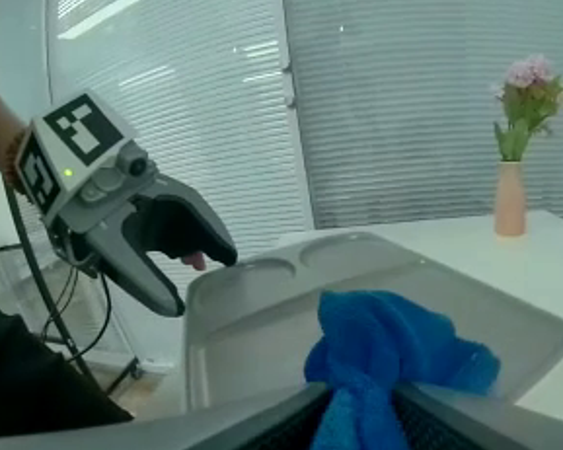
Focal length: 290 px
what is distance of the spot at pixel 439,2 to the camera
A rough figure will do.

Roughly 64 centimeters.

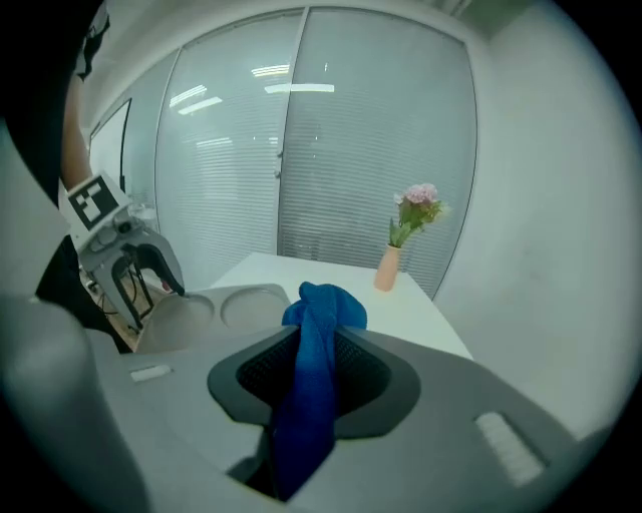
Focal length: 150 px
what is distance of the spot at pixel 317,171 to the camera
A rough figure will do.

Roughly 69 centimeters.

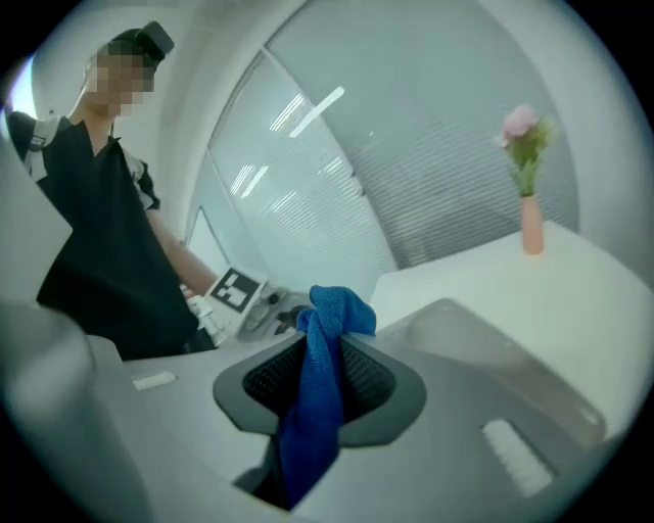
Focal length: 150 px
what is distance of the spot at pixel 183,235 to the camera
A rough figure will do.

Roughly 197 centimeters.

